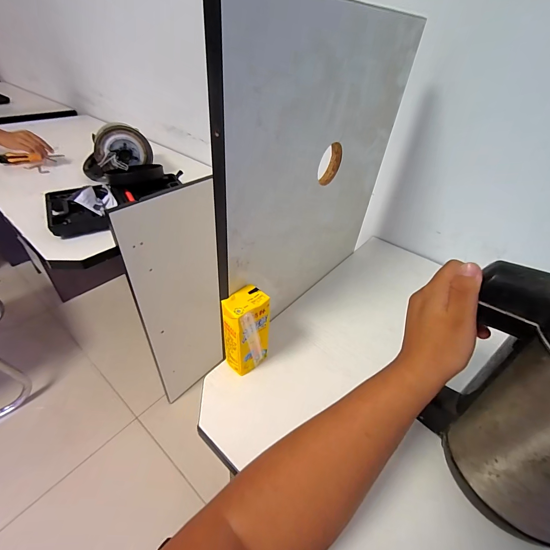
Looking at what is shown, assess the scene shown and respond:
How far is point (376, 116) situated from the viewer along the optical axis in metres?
0.46

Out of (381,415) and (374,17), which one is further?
(374,17)

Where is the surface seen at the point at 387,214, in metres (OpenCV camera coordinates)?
(0.278, -0.151, 0.726)

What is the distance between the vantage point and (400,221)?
0.71 meters

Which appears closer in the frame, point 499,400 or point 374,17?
point 499,400

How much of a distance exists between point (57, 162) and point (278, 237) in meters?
1.04

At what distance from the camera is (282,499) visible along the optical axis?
23.1 centimetres

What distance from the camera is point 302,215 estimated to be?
0.43 meters

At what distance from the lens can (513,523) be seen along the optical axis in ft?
0.93

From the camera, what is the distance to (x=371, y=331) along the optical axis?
49.8cm

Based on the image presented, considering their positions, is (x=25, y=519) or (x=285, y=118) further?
(x=25, y=519)

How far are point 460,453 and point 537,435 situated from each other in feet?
0.34

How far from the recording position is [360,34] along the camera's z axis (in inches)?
12.85

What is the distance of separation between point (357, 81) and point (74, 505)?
1.35m

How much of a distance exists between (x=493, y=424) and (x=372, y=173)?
43.6 cm

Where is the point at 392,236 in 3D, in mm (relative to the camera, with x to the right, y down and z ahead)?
(298, -98, 743)

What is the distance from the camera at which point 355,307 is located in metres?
0.56

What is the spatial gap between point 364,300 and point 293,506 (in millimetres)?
405

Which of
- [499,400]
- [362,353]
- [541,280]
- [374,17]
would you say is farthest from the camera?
[362,353]

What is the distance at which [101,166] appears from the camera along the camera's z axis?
864mm

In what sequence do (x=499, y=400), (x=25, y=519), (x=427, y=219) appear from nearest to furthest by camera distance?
(x=499, y=400) → (x=427, y=219) → (x=25, y=519)

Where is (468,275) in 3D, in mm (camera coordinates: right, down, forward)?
(161, 0, 245)

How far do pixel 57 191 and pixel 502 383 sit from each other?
0.99 meters
